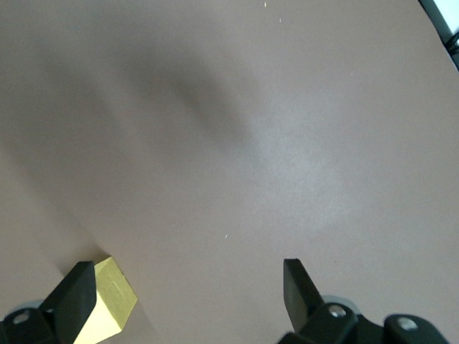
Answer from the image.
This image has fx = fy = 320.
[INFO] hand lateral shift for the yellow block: 3.7 inches left
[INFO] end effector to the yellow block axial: 7.1 inches
